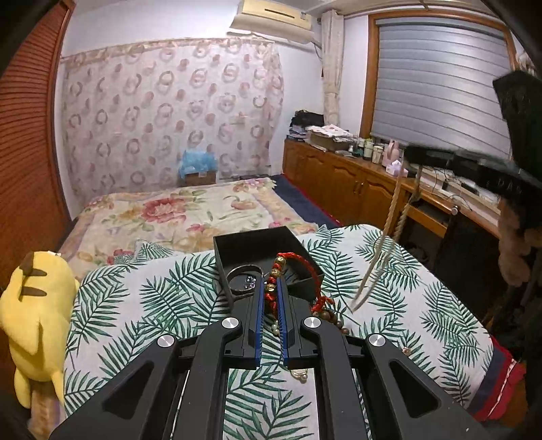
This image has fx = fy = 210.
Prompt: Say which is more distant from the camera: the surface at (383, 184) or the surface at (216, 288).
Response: The farther one is the surface at (383, 184).

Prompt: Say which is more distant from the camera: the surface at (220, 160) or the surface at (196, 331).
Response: The farther one is the surface at (220, 160).

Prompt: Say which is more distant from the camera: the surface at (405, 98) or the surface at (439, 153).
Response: The farther one is the surface at (405, 98).

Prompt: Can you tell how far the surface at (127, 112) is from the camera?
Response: Roughly 1.33 m.

